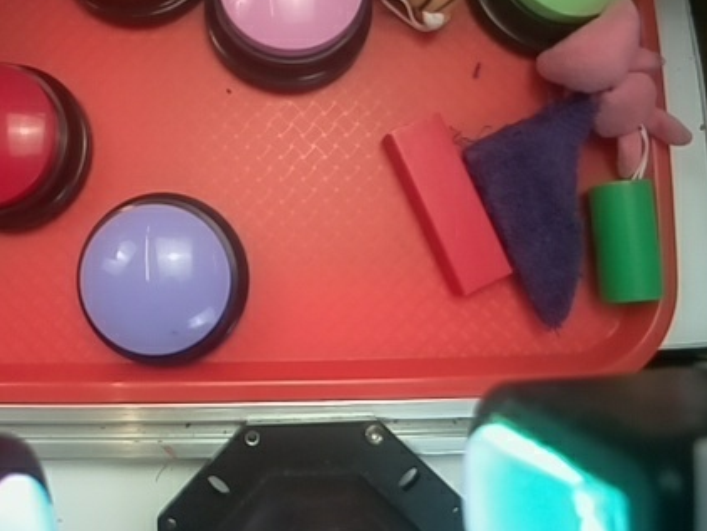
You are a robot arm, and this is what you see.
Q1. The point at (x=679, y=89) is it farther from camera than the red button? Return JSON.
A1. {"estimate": true}

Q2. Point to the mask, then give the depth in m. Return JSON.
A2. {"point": null, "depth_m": null}

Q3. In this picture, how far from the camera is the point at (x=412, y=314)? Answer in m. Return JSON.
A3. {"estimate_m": 0.295}

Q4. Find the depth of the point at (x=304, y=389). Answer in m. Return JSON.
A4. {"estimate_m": 0.273}

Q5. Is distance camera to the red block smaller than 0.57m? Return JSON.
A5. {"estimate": true}

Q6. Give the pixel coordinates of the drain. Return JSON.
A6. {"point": null}

